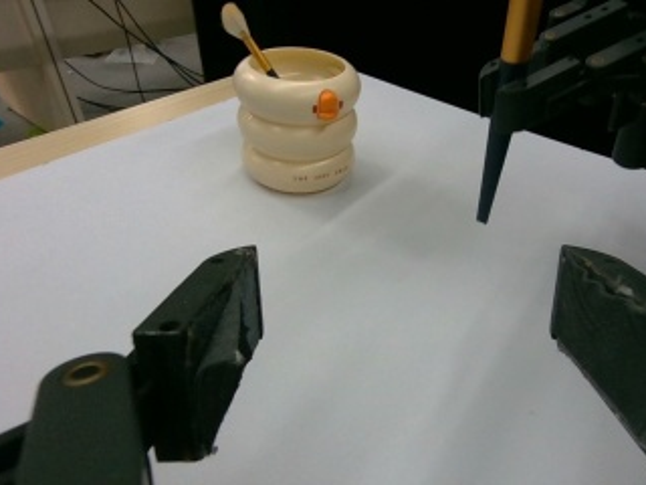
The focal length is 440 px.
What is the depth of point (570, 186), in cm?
44.4
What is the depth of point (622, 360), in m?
0.077
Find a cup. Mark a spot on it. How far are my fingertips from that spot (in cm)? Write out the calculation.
Where the fingertips would meet: at (410, 271), depth: about 11.4 cm
Cup: at (297, 122), depth: about 33.7 cm
Ahead = object depth - fingertip depth = 33.7 - 11.4 = 22.3 cm
Right of the fingertips: about -6.8 cm
Down from the fingertips: about -10.0 cm
Total distance = sqrt(ahead^2 + right^2 + down^2) = sqrt(22.3^2 + (-6.8)^2 + (-10.0)^2) = 25.4 cm
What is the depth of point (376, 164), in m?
0.438
